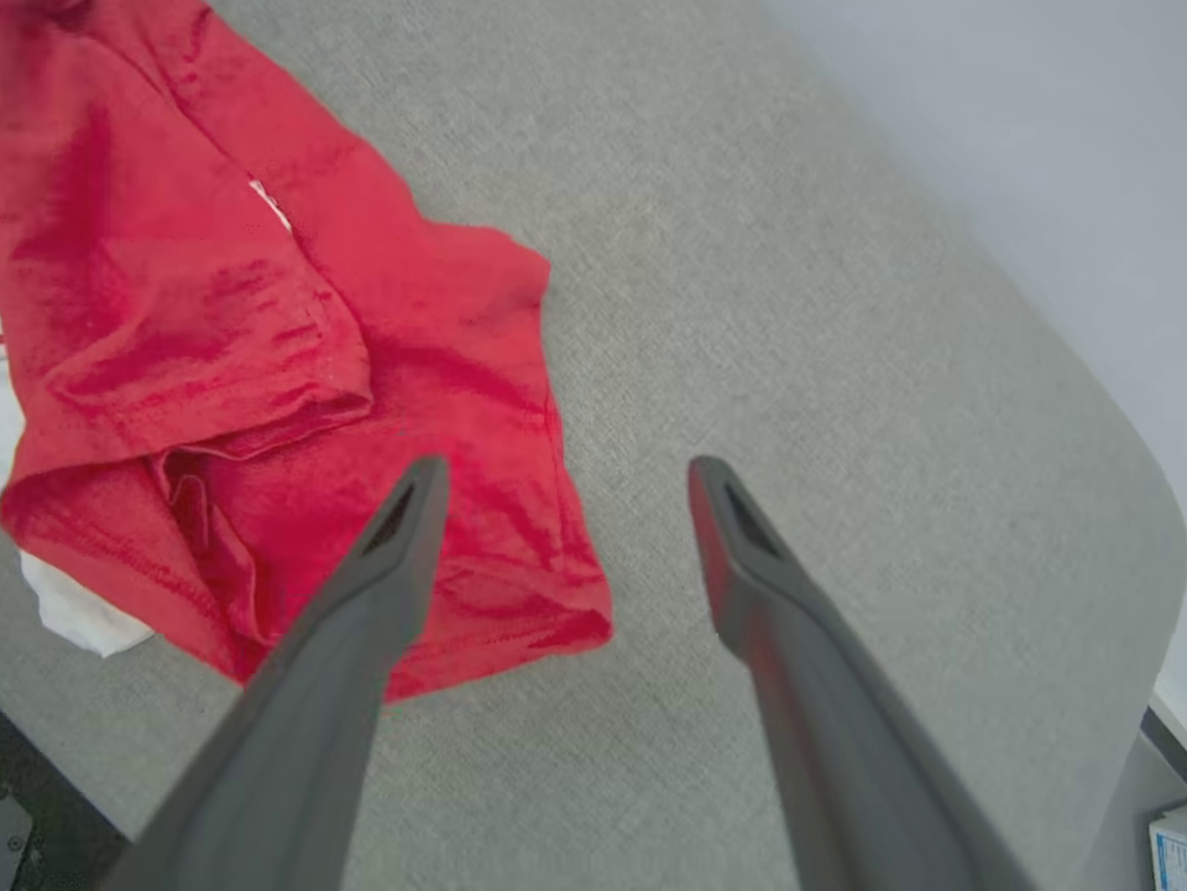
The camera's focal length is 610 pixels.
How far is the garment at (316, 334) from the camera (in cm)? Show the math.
Physical size ≈ 18.3 cm
Edges: (7, 368), (538, 310)
Apparent size = √((538 - 7)² + (368 - 310)²) = 534 px
Depth = focal length · physical size / apparent size = 610 · 18.3 / 534 = 20.9 cm
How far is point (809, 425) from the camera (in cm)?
29.0
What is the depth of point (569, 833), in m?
0.236
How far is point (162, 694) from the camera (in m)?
0.217
